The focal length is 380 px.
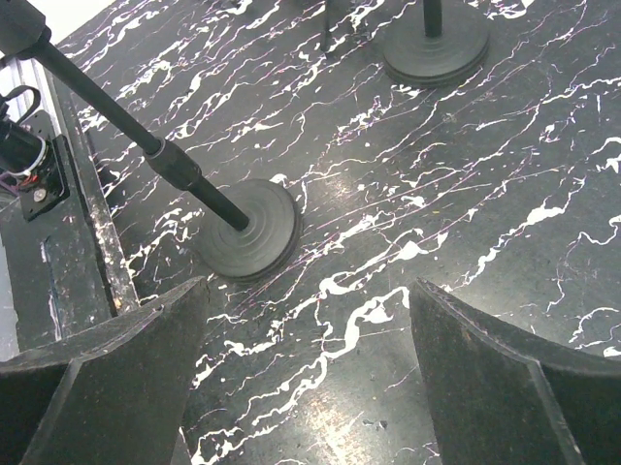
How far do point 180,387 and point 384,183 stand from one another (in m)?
0.286

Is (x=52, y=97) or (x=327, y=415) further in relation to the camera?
(x=52, y=97)

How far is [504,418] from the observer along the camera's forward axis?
0.249ft

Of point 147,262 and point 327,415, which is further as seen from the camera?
point 147,262

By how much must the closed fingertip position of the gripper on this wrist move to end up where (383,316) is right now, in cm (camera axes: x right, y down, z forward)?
(6.2, 4.7, 16.7)

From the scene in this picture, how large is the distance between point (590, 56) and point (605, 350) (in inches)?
10.44

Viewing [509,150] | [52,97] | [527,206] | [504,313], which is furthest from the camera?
[52,97]

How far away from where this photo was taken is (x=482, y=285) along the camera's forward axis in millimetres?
301

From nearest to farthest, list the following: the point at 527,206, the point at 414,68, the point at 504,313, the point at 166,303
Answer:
the point at 166,303, the point at 504,313, the point at 527,206, the point at 414,68

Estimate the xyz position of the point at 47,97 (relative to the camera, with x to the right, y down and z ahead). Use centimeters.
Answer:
(-42.7, -22.5, 60.8)

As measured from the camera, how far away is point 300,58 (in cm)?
46.2

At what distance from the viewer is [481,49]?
37.0 cm

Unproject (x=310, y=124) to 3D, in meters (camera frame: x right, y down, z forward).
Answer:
(-0.001, -0.123, 0.418)

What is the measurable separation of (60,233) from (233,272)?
0.268 meters

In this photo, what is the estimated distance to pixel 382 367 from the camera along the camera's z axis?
301 mm

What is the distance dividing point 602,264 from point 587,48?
0.696 ft

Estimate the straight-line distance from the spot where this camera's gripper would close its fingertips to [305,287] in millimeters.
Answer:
200

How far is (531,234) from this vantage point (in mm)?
304

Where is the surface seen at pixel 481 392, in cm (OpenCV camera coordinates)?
(3.9, 3.6, 8.6)

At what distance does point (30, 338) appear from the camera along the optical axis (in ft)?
1.392

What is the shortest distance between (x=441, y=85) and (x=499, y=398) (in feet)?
1.211

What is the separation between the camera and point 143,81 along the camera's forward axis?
0.543 m

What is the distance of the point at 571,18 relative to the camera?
14.49 inches

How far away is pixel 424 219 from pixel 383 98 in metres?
0.148

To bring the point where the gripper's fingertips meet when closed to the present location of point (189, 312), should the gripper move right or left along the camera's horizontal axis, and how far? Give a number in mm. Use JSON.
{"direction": "left", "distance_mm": 38}

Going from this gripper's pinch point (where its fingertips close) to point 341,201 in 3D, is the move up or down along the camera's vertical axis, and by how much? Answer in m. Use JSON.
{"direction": "up", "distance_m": 0.054}

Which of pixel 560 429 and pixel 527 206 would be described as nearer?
pixel 560 429
